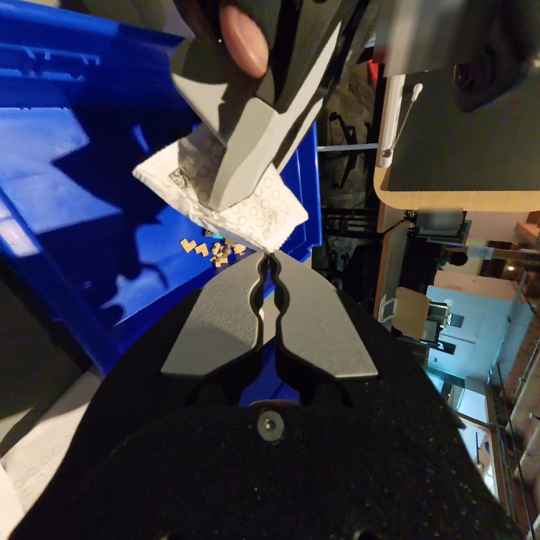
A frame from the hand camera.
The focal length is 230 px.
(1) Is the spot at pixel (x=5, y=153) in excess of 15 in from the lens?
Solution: no
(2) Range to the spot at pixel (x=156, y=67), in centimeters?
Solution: I'd estimate 15.2 cm.
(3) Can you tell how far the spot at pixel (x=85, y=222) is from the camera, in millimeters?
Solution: Roughly 196 mm.
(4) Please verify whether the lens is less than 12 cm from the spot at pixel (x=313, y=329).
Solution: yes
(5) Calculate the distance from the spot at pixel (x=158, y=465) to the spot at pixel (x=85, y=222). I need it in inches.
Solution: I get 8.6 in.
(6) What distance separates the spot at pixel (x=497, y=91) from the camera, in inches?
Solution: Close to 4.2 in.
